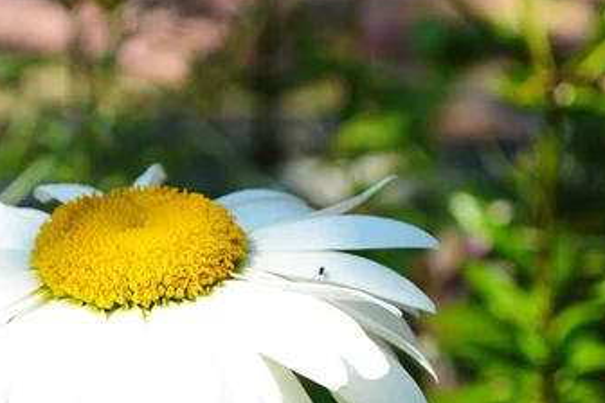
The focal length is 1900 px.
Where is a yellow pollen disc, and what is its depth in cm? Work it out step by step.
Position in the image: (137, 247)
Opposite edges: (31, 256), (245, 240)
Apparent size = √((245 - 31)² + (256 - 240)²) = 215 px
Real size ≈ 2.7 cm
Distance from the camera = focal length · real size / apparent size = 1900 · 2.7 / 215 = 23.9 cm
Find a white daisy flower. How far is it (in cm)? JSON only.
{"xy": [135, 349], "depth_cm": 22.5}
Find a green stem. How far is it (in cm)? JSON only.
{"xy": [548, 364], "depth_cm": 36.3}
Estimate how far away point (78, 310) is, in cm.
23.5
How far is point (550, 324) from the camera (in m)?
0.367
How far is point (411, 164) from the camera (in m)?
0.425
